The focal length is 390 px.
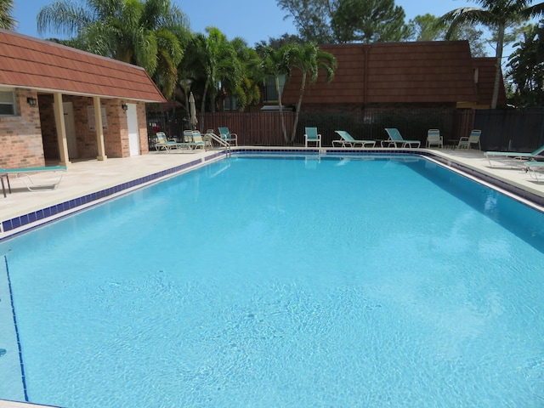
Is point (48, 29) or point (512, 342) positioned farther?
point (48, 29)

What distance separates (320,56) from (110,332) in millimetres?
16663

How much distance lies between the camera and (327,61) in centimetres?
1906

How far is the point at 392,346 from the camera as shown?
3.04m

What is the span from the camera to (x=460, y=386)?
2.58m

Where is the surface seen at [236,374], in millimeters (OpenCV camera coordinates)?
(-248, 1199, 2715)

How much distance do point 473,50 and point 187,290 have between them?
4226 centimetres

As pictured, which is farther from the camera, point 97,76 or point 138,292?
point 97,76

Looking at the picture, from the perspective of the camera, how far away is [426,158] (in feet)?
49.2

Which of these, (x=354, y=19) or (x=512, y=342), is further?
(x=354, y=19)

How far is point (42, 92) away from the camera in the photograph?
10.5 meters

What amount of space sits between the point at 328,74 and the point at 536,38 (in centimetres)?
1187

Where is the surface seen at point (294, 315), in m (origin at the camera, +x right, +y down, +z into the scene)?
(0.20, 1.01, 3.50)

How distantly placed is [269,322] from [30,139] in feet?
29.2

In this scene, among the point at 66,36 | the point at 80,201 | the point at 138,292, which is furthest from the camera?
the point at 66,36

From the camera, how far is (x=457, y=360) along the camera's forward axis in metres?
2.85

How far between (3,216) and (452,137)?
18.3 metres

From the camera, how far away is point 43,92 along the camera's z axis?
10.5m

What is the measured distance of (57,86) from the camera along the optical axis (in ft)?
31.1

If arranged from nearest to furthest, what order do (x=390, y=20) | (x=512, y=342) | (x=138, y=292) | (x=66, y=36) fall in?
(x=512, y=342) < (x=138, y=292) < (x=66, y=36) < (x=390, y=20)

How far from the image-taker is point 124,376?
2.68 m

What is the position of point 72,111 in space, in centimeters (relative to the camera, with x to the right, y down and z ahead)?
(-694, -321, 1344)

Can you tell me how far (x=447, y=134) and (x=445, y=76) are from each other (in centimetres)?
288
